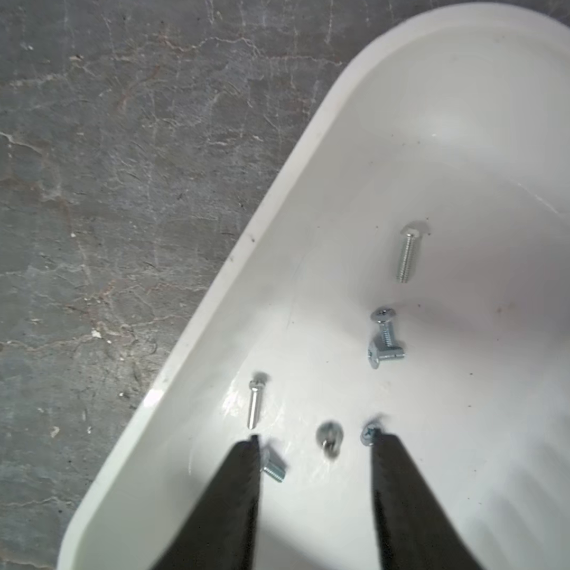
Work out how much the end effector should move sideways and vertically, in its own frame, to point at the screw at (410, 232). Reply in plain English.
To center the screw at (410, 232) on the tool axis, the gripper moves 4.2 cm right and 2.7 cm up.
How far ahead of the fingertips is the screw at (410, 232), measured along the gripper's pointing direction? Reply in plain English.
The axial distance from the jaws to the screw at (410, 232) is 9.0 cm.
